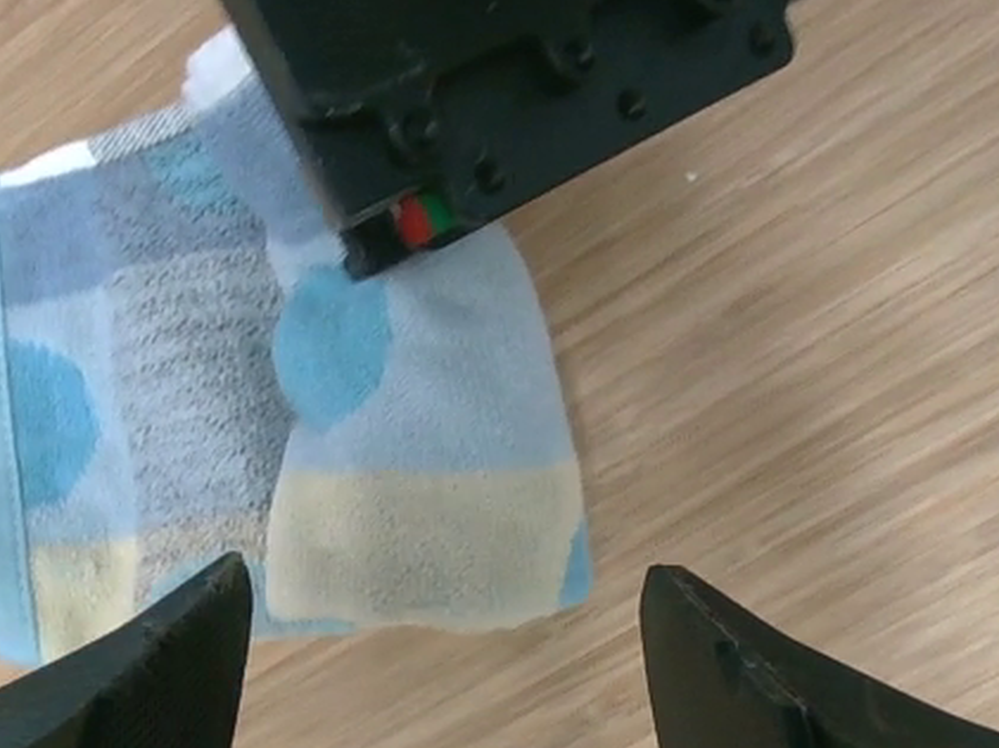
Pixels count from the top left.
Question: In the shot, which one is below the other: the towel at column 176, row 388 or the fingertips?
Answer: the fingertips

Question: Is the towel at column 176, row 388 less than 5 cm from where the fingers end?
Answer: no

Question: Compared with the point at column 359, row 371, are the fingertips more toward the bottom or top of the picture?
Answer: bottom

